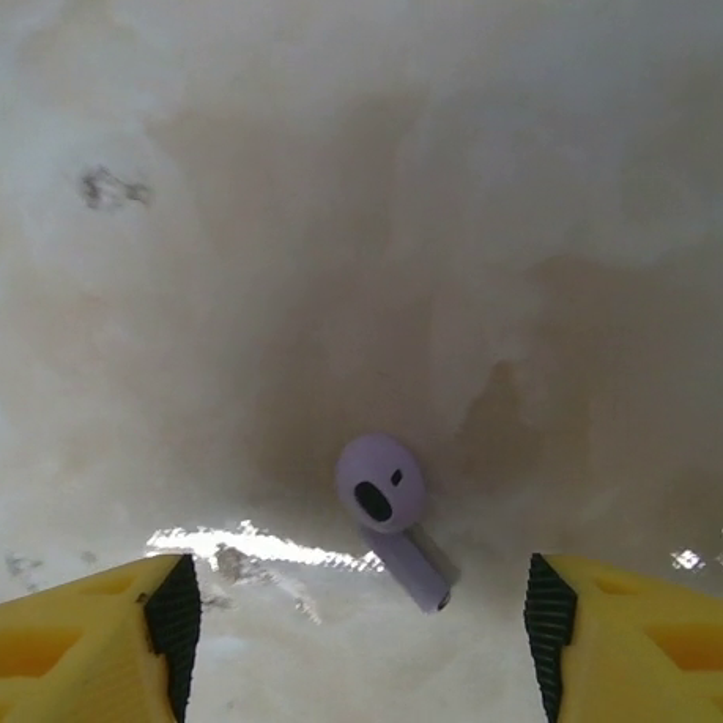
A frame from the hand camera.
In the gripper frame, the vertical correction needed to align with the loose earbud seen at (383, 495) is 1.5 centimeters up.
The z-distance from the camera to the loose earbud seen at (383, 495) is 9.0 centimeters.
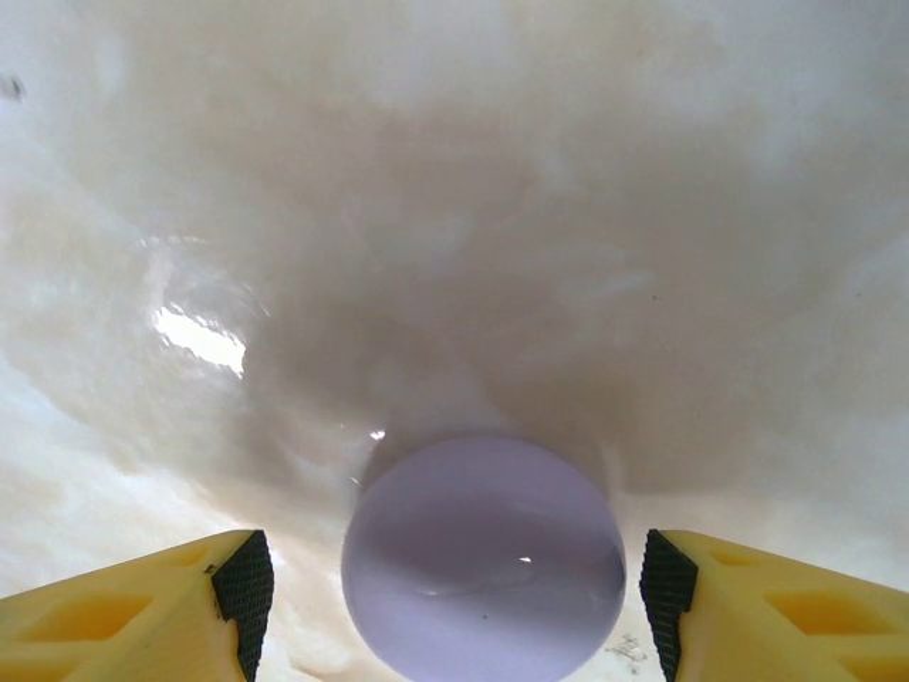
The z-distance from the camera to the lilac case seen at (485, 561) is 9.0 centimeters.
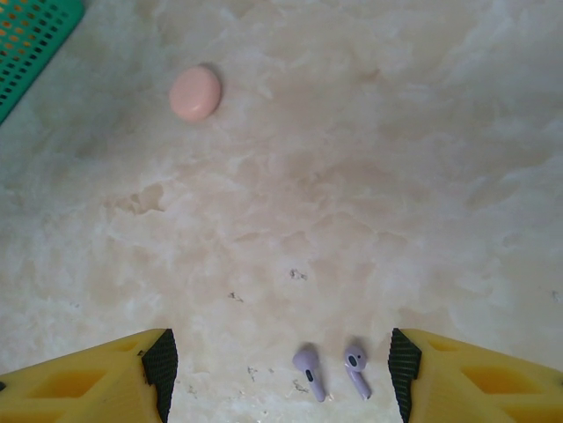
The z-distance from the camera to the shut pink case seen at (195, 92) is 28.9 centimeters.
